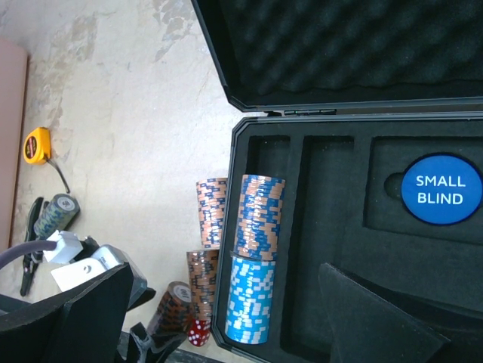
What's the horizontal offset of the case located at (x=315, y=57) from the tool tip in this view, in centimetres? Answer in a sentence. Lining my fingers up with the case located at (x=315, y=57) takes a sideways move of 6.9 centimetres to the right.
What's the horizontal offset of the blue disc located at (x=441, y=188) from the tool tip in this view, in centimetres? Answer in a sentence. Lining my fingers up with the blue disc located at (x=441, y=188) takes a sideways move of 15.1 centimetres to the right.
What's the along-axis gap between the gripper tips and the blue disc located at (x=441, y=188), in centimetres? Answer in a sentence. Ignoring sideways offset, the blue disc located at (x=441, y=188) is ahead of the fingertips along the gripper's axis by 8.0 centimetres.
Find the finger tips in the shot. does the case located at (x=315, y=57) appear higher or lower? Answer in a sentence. In the shot, the case located at (x=315, y=57) appears higher than the finger tips.
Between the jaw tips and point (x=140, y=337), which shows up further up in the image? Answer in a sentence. The jaw tips are further up in the image.
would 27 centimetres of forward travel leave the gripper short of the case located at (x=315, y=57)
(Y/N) N
